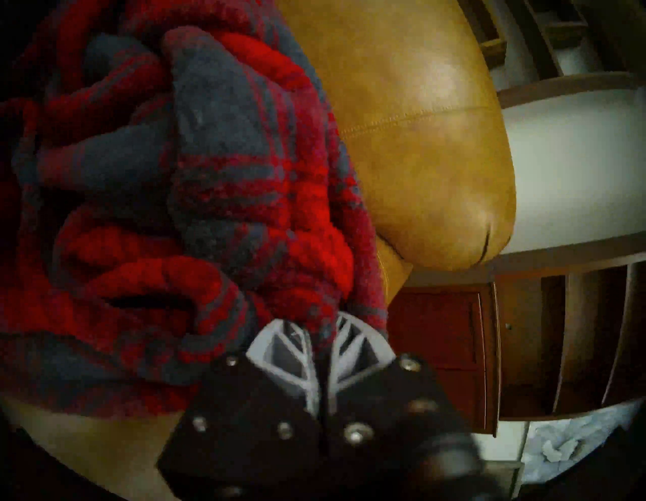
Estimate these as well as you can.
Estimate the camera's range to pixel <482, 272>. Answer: around 1.066 meters
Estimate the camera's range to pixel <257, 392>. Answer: around 0.063 meters
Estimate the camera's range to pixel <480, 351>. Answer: around 1.038 meters
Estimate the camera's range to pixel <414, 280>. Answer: around 1.197 meters
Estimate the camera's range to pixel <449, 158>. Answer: around 0.386 meters
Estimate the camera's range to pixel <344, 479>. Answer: around 0.041 meters
